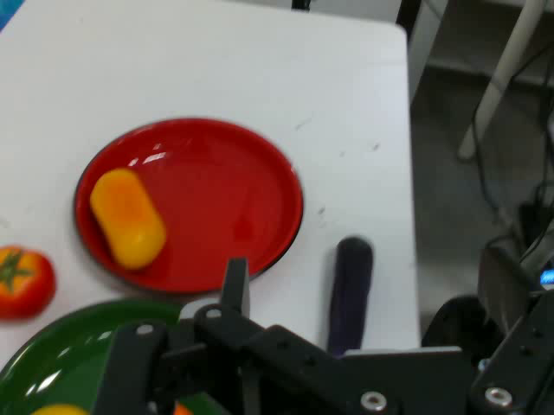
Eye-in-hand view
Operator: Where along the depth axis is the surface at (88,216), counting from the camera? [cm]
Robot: 54.0cm
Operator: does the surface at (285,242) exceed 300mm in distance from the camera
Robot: yes
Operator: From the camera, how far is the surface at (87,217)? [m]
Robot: 0.538m
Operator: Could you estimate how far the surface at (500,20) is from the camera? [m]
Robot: 2.329m
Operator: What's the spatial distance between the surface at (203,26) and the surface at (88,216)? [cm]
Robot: 38.8cm
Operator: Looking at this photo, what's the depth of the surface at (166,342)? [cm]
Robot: 12.8cm
